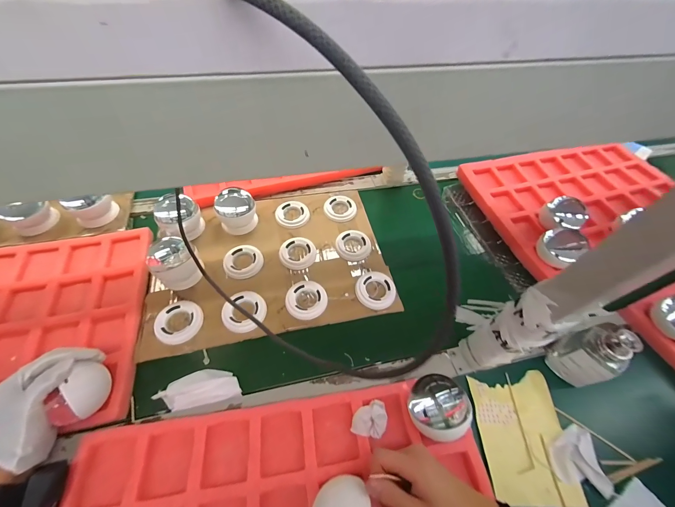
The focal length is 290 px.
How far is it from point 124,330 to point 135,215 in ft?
0.859

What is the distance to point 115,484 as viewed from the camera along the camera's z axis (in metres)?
0.332

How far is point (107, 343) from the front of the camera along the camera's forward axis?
43.8 cm

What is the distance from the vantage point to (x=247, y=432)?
14.66 inches

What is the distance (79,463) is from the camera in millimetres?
341

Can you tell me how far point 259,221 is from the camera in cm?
60.6

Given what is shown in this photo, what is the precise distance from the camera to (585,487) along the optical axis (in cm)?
37.8

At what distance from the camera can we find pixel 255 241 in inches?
22.88

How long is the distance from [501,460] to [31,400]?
0.584 m

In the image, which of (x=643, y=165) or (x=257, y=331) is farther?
(x=643, y=165)

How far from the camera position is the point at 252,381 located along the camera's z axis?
0.436 m

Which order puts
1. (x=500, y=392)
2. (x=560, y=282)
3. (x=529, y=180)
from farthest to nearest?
(x=529, y=180) → (x=500, y=392) → (x=560, y=282)

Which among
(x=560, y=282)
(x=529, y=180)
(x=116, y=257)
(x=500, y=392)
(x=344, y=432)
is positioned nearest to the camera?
(x=560, y=282)

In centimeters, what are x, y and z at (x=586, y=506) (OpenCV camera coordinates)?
(32.0, 32.3, 36.6)

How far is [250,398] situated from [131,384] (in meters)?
0.177

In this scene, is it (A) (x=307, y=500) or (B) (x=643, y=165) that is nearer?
(A) (x=307, y=500)

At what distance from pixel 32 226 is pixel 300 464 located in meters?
0.665

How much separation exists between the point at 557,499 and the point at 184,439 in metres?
0.484

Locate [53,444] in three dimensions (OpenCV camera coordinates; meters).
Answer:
(-0.364, 0.245, 0.366)

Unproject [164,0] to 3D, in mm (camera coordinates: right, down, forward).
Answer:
(-42, -62, 70)

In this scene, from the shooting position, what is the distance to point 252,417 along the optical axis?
1.257 feet

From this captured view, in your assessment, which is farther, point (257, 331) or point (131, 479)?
point (257, 331)

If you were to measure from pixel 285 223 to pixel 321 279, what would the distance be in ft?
0.511
